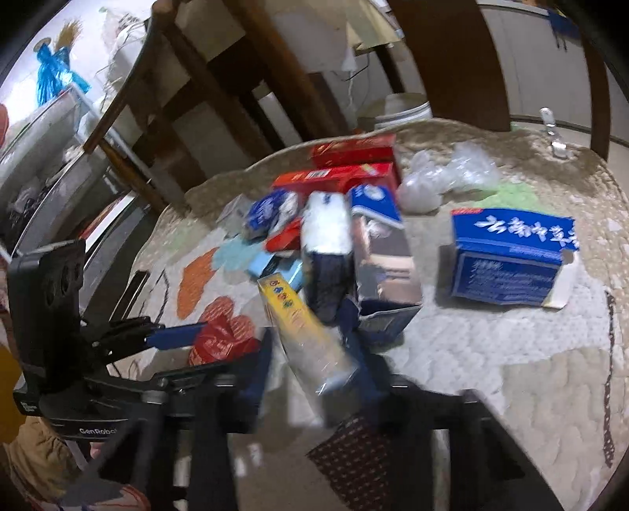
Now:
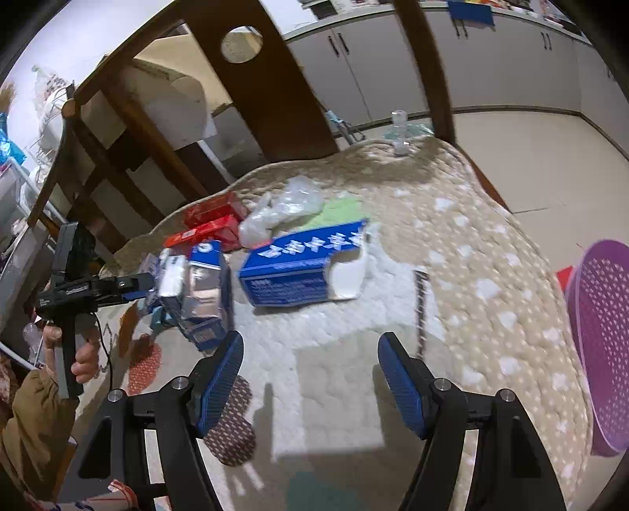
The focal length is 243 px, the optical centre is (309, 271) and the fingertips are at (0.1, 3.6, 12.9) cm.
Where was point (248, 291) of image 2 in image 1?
[458, 272]
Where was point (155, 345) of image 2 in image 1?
[244, 318]
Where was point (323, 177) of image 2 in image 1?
[492, 152]
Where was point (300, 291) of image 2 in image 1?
[523, 288]
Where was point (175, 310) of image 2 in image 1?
[327, 279]
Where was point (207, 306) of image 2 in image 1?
[399, 283]
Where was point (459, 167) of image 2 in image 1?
[615, 191]
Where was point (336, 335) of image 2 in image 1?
[547, 352]
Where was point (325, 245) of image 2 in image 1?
[550, 236]
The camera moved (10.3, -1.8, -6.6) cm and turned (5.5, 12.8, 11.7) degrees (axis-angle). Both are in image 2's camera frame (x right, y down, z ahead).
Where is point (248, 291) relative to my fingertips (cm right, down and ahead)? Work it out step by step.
In image 1: (458, 272)
Lens distortion: too large to triangulate
Depth ≈ 19.3 cm
Right of the camera ≈ -5.0 cm
Down from the camera ≈ 1.7 cm
Offset = (right, down, depth) - fingertips = (-5.0, 1.7, 19.3) - (0.1, 3.6, 12.9) = (-5.1, -1.9, 6.4) cm
Would the fingertips close on that exact spot? no
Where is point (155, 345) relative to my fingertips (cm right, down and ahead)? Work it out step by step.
In image 1: (244, 318)
Lens distortion: too large to triangulate
Depth ≈ 25.4 cm
Right of the camera ≈ -19.6 cm
Down from the camera ≈ 9.5 cm
Offset = (right, down, depth) - fingertips = (-19.6, 9.5, 25.4) - (0.1, 3.6, 12.9) = (-19.7, 5.9, 12.5) cm
Would the fingertips close on that exact spot? no
